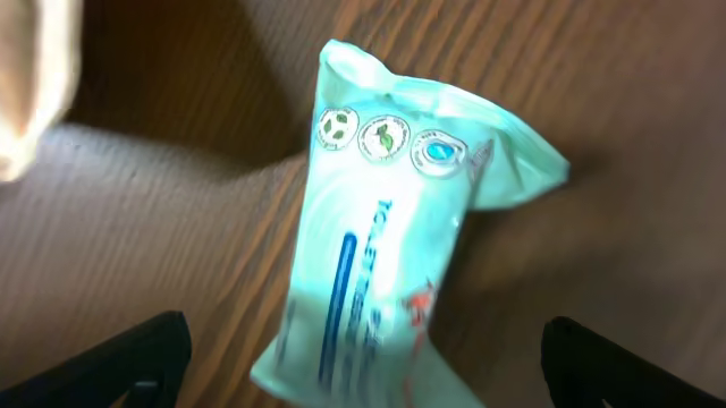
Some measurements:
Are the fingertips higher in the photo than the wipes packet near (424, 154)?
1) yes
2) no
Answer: 2
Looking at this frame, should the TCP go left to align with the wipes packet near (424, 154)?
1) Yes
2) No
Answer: 2
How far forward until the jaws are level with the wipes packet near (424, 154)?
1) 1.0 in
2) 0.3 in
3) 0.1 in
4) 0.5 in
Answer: 1
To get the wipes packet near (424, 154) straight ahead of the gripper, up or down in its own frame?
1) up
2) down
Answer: 1
